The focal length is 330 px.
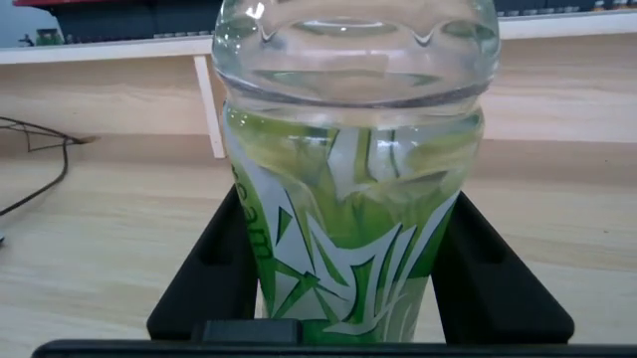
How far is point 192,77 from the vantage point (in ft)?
1.91

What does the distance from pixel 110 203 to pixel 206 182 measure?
0.13 m

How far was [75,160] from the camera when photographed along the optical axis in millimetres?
607

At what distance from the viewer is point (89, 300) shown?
0.30 meters

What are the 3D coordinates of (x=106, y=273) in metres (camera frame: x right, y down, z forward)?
(-0.212, 0.097, 0.326)

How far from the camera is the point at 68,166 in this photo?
581mm

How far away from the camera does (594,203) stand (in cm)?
36.6

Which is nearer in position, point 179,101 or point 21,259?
point 21,259

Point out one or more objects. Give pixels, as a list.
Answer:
- bottle [353, 199]

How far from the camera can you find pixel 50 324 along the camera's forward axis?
276 millimetres

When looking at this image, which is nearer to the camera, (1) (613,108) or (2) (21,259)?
(2) (21,259)

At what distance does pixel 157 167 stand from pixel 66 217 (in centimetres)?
14.9

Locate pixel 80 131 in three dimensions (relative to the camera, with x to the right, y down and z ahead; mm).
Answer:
(-528, -102, 722)

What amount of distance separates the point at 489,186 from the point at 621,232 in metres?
0.13

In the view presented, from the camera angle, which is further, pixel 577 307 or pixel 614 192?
pixel 614 192

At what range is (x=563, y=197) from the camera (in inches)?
14.89

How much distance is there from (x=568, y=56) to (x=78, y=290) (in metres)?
0.62

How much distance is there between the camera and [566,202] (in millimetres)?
371
